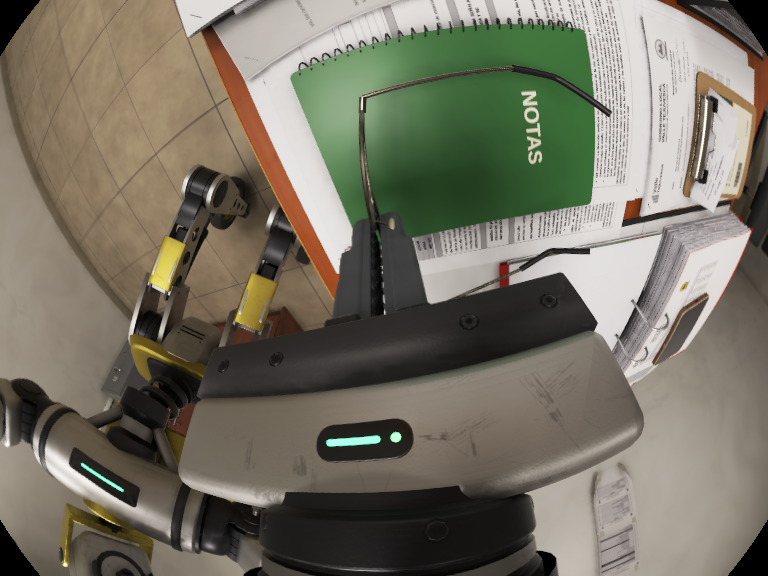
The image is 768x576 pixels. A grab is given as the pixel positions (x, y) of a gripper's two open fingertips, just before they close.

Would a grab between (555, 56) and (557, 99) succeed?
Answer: No

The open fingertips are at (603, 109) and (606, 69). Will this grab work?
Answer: No

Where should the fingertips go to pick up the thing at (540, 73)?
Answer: [[472, 49], [476, 93]]

